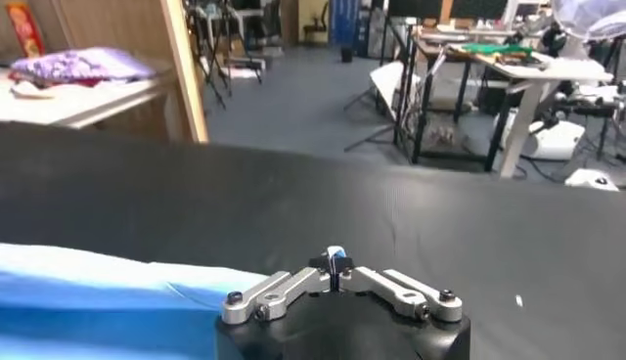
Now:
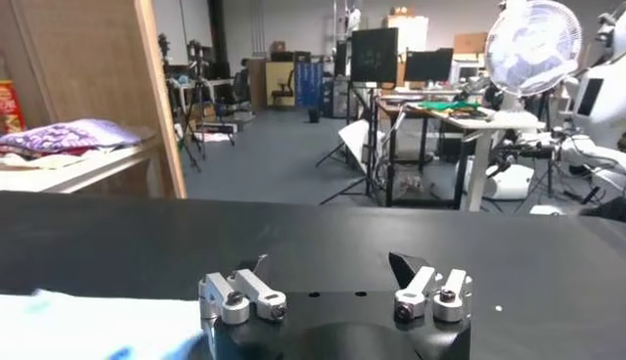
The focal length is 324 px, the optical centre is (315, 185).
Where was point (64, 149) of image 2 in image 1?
[74, 79]
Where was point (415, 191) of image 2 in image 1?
[446, 143]
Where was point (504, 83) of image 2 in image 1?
[570, 23]
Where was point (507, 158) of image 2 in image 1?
[556, 114]
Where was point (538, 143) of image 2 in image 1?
[598, 98]
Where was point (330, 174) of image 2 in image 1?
[357, 119]
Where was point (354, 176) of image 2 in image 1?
[383, 123]
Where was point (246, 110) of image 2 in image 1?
[276, 45]
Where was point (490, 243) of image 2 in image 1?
[525, 218]
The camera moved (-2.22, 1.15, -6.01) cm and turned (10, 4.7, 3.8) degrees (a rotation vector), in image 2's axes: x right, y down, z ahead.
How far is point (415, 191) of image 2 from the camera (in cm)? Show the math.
Match in image 1: (446, 143)
Lens distortion: small
Corrected for the turn = (446, 143) rotated by (-10, -4.7, -3.8) degrees = (414, 193)
Shift in y = 193 - 191 = 2 px, too small to triangulate
Estimated depth: about 276.1 cm
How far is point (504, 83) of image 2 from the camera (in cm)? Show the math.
Match in image 1: (570, 23)
Lens distortion: small
Corrected for the turn = (570, 23) rotated by (-10, -4.7, -3.8) degrees = (506, 82)
Shift in x = 506 - 504 = 2 px, too small to triangulate
Estimated depth: about 129.9 cm
